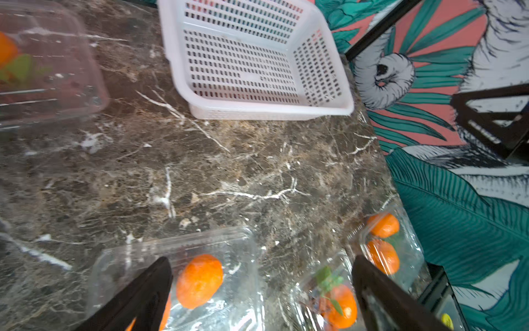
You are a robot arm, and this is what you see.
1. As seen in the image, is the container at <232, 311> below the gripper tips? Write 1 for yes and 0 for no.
1.
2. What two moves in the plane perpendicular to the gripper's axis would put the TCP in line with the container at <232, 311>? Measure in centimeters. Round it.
The alignment correction needed for the container at <232, 311> in the gripper's own frame is 4 cm left and 22 cm down.
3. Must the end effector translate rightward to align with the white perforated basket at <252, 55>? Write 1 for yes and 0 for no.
0
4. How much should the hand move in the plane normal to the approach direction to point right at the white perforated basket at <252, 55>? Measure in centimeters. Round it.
Aligning the claw with the white perforated basket at <252, 55> in the tool frame takes 2 cm left and 10 cm up.
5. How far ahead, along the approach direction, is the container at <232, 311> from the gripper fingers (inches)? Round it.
Something like 3 in.
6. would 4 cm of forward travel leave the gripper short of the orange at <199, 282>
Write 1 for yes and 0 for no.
1
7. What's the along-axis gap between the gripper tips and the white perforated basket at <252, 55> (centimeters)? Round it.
The white perforated basket at <252, 55>: 42 cm.
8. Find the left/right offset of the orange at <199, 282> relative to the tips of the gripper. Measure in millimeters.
70 mm left or so.
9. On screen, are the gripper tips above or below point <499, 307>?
The gripper tips appear above point <499, 307> in the image.
